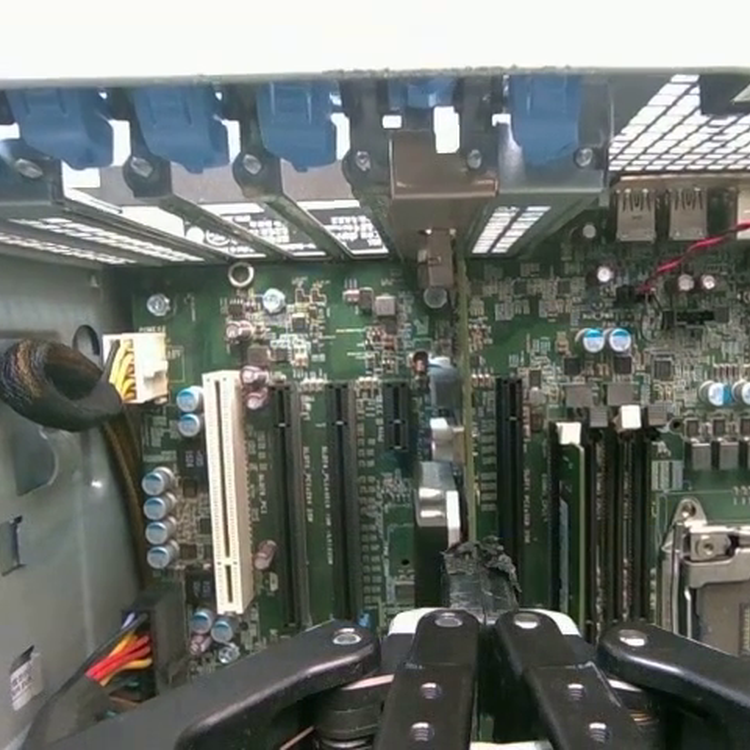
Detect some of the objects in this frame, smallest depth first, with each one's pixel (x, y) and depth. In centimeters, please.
- blue plastic clip: [183, 125], 9.9 cm
- blue plastic clip: [544, 108], 10.0 cm
- blue plastic clip: [69, 125], 10.1 cm
- blue plastic clip: [296, 125], 10.1 cm
- blue plastic clip: [438, 91], 10.4 cm
- white PCI slot: [224, 411], 21.3 cm
- blue capacitor: [619, 339], 21.7 cm
- blue capacitor: [189, 399], 21.8 cm
- blue capacitor: [189, 425], 21.8 cm
- blue capacitor: [592, 341], 21.9 cm
- blue capacitor: [161, 507], 22.0 cm
- blue capacitor: [160, 480], 22.1 cm
- blue capacitor: [158, 532], 22.1 cm
- blue capacitor: [160, 557], 22.2 cm
- blue capacitor: [202, 619], 22.5 cm

